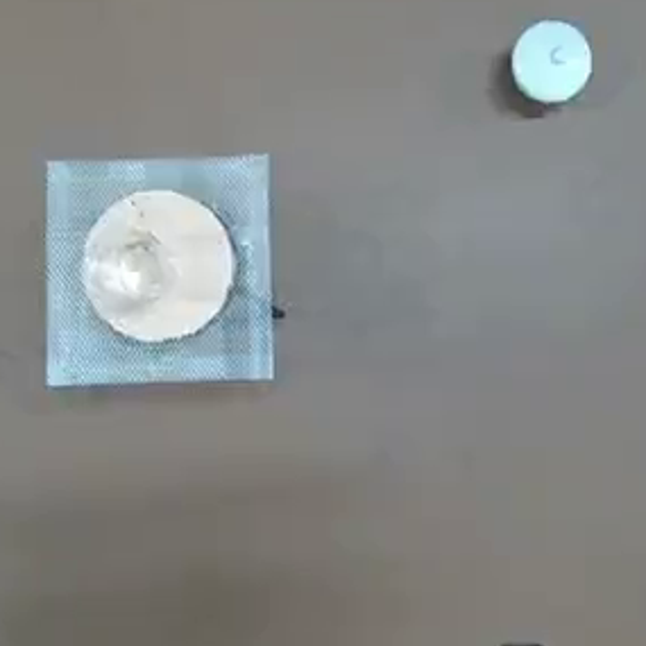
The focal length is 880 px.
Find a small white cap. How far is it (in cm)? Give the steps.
Pixel: (554, 53)
Edge pixels: (550, 21), (550, 103)
Size in pixels = 103 - 21 = 82 px
Actual size ~ 5.4 cm
Distance = focal length * actual size / size in pixels = 880 * 5.4 / 82 = 58.0 cm
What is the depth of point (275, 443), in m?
0.616
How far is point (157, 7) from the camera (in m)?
0.618
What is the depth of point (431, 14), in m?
0.613
